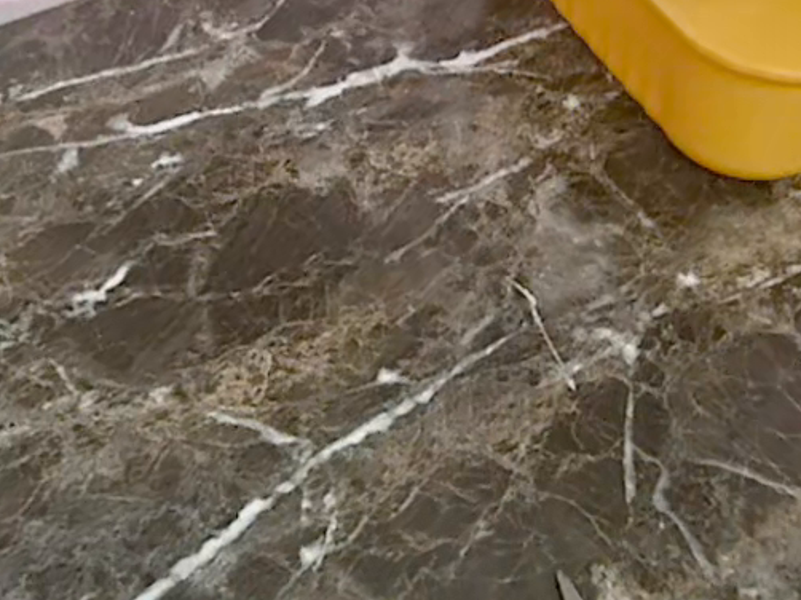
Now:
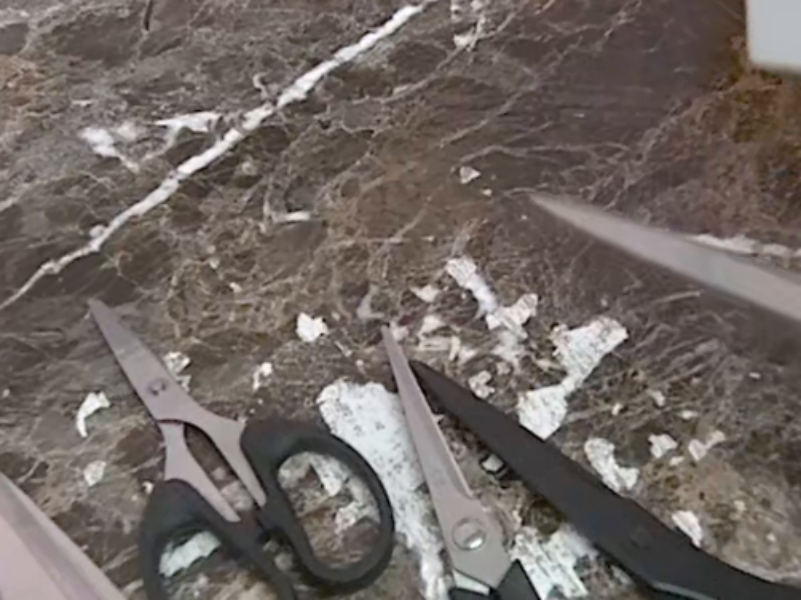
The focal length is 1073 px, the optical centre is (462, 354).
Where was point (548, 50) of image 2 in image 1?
[397, 574]
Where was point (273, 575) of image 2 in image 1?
out of view
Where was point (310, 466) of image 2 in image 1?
out of view
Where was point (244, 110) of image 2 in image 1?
out of view
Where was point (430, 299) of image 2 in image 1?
out of view
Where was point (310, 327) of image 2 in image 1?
out of view
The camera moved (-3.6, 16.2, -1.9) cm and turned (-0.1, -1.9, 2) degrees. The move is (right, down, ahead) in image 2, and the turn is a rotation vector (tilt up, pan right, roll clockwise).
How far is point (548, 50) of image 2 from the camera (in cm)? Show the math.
In image 1: (397, 574)
Lens distortion: small, but non-square pixels can throw off triangulation
Depth ≈ 36.4 cm
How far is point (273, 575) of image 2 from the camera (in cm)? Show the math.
In image 1: out of view, so can't triangulate
Depth ≈ 24.6 cm
